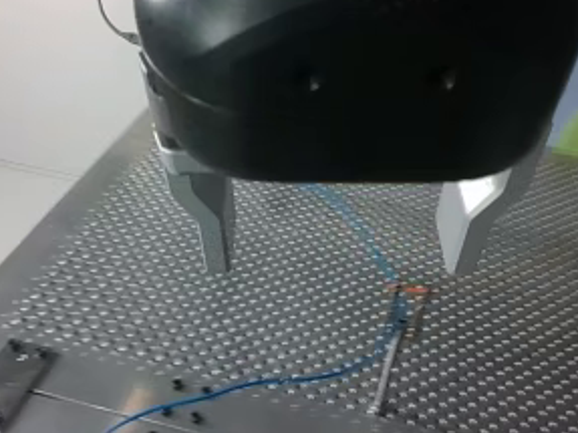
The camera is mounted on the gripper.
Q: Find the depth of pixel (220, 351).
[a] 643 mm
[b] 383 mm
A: [a] 643 mm
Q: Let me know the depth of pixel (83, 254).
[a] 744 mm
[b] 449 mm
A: [a] 744 mm
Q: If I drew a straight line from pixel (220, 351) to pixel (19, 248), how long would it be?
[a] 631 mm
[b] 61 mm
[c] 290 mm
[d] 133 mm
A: [c] 290 mm
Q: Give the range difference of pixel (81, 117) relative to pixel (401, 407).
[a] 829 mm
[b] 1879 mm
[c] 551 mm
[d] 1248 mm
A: [d] 1248 mm
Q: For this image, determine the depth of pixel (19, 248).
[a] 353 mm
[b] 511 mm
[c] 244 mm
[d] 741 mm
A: [d] 741 mm
